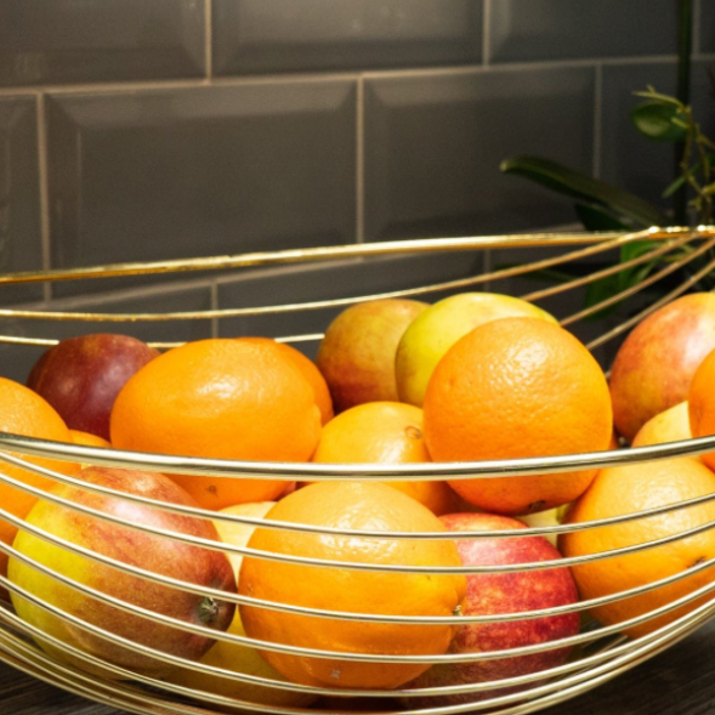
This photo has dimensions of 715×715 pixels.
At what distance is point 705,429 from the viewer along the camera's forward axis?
615 millimetres

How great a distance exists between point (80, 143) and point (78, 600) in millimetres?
478

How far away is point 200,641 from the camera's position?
0.50 metres

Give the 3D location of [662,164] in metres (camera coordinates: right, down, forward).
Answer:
(0.30, -0.19, 1.31)

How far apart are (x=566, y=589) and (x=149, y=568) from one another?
0.58ft

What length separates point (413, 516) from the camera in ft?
1.65

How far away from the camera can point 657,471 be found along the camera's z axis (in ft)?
1.91

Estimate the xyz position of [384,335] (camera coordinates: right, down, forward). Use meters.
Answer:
(0.01, -0.01, 0.74)

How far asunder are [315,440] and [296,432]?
0.09 ft

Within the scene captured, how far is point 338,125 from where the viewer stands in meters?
1.04

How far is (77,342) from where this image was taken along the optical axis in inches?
27.6

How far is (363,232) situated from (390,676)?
24.4 inches

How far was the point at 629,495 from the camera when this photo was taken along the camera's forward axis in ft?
1.87

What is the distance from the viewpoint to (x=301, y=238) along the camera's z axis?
3.41 feet

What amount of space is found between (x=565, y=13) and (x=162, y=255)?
451 millimetres

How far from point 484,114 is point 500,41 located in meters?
0.06

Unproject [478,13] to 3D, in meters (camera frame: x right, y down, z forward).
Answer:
(0.10, -0.29, 1.11)

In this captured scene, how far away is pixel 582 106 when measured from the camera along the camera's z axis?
1212 mm

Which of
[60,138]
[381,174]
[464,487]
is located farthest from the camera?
[381,174]

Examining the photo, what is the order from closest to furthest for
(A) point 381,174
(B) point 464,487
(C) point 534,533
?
(C) point 534,533, (B) point 464,487, (A) point 381,174

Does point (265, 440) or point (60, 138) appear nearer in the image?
point (265, 440)

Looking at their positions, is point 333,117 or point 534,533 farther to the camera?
point 333,117

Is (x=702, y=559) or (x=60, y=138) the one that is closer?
(x=702, y=559)
